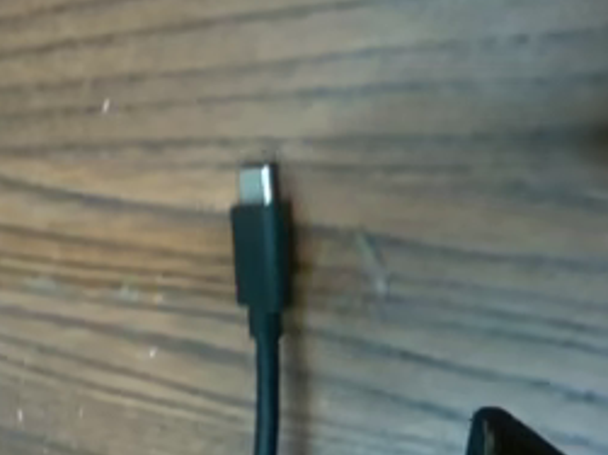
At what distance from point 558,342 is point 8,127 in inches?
4.87

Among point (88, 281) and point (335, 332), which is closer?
point (335, 332)

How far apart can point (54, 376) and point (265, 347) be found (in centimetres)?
6.6

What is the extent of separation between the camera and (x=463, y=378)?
15.1 centimetres

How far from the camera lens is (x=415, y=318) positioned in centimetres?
15.1

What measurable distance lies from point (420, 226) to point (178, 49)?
58mm

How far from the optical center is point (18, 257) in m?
0.185

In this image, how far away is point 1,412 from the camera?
203mm

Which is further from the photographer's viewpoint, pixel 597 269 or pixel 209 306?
pixel 209 306

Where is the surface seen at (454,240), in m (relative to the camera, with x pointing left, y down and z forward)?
(-0.026, 0.002, 0.144)

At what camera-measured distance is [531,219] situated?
0.452 ft

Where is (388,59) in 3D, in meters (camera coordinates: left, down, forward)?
(-0.015, -0.030, 0.138)

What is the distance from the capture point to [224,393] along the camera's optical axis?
17.3 centimetres

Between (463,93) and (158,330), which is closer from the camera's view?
(463,93)

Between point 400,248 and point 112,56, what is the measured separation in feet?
0.231

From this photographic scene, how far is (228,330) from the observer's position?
16.8cm

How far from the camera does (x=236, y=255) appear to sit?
0.154 meters
